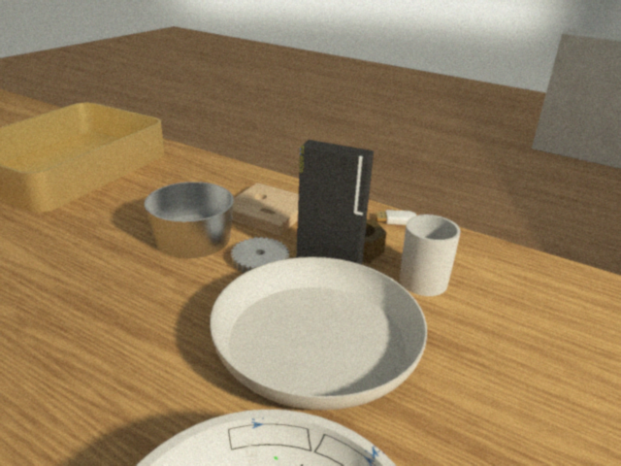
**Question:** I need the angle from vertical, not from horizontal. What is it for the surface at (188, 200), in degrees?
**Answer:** ~6°.

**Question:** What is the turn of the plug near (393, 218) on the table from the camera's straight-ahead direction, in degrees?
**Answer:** ~90°.

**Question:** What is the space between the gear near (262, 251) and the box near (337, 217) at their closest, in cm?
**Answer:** ~0.6 cm.

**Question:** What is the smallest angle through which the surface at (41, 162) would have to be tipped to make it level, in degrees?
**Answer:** ~0°.

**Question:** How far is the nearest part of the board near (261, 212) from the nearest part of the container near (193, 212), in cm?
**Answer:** ~1.1 cm.

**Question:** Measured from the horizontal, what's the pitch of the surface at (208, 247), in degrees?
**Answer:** ~83°.

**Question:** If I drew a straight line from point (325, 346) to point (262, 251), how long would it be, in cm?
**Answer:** ~12.3 cm.

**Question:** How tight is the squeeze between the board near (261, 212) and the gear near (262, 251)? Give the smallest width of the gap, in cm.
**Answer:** ~1.9 cm.

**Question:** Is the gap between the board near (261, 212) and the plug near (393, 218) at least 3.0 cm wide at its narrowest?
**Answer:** Yep.

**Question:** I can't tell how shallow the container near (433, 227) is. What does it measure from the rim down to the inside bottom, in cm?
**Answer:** ~4.3 cm.

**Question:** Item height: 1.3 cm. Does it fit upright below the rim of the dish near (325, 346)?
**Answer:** Yep.

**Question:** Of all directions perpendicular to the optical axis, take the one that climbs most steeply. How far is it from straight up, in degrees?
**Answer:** ~30°.

